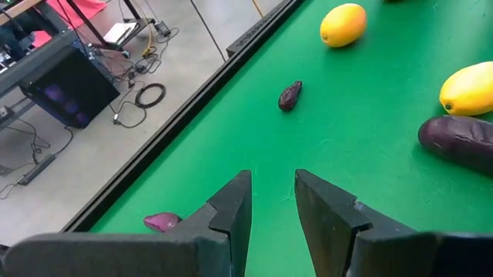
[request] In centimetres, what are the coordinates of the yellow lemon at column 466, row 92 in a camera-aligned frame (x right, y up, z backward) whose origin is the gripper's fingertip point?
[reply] (20.8, 6.8, -13.8)
